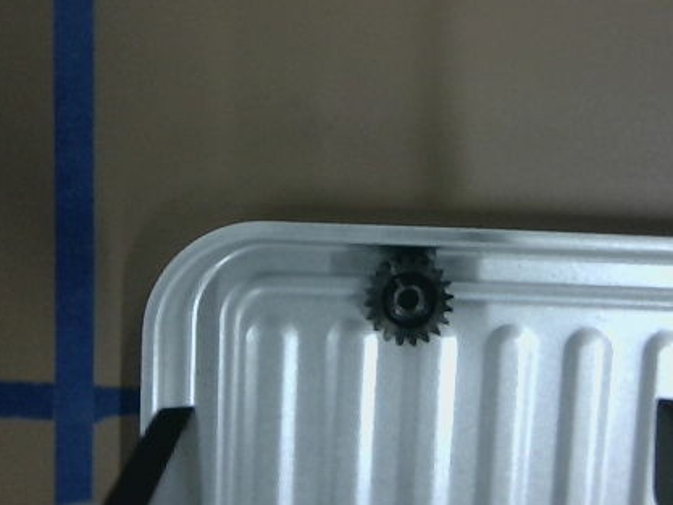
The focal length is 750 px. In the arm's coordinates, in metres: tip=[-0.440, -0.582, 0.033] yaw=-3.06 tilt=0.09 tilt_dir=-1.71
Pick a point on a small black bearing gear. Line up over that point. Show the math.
Small black bearing gear: at (407, 299)
Spot straight below the gripper: (410, 373)
Offset right in the image ≈ 0.000 m
Offset up in the image ≈ 0.021 m
Image right, in the arm's axes = (cos(yaw), sin(yaw)) = (cos(-3.06), sin(-3.06)) = (-0.997, -0.082)
Image up, in the arm's axes = (-sin(yaw), cos(yaw)) = (0.082, -0.997)
Move = offset right × image right + offset up × image up = 0.000 × (-0.997, -0.082) + 0.021 × (0.082, -0.997) = (0.002, -0.021) m
Target = tip + move = (-0.440, -0.582) + (0.002, -0.021) = (-0.438, -0.603) m
Distance to move = √(0.002² + (-0.021)²) = 0.021 m
Lined up before moving (within 0.02 m)? 0.021 ≥ 0.02, so no
